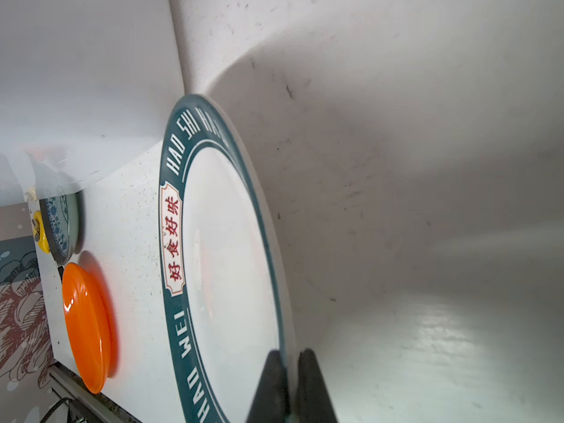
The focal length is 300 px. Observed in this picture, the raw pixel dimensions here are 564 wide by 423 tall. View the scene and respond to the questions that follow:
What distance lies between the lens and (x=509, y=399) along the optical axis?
0.099 meters

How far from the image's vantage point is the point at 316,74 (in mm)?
124

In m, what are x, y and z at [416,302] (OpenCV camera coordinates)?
(0.050, 0.031, 0.114)

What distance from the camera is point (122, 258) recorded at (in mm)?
319

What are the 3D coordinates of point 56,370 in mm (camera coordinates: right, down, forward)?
(-469, 308, 668)

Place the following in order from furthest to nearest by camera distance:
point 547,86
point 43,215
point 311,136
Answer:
point 43,215 → point 311,136 → point 547,86

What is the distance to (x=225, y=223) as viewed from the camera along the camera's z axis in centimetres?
17.4

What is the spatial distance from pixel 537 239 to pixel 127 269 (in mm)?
326

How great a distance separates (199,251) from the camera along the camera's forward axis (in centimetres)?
20.2

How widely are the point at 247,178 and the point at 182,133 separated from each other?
85 mm

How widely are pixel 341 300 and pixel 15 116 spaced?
6.16 inches

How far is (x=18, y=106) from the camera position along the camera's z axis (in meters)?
0.126

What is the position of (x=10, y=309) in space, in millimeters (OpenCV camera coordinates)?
(-572, 191, 671)

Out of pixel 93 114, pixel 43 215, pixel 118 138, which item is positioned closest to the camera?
pixel 93 114

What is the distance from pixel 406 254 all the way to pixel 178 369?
0.174 metres

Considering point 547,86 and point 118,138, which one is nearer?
point 547,86

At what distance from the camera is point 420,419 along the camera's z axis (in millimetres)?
120

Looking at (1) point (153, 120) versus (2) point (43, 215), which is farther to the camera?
(2) point (43, 215)

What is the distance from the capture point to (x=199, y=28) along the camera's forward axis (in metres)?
0.172

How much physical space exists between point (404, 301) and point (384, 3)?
0.102 metres

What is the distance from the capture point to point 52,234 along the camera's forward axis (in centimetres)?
46.1

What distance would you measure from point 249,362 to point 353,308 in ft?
0.230
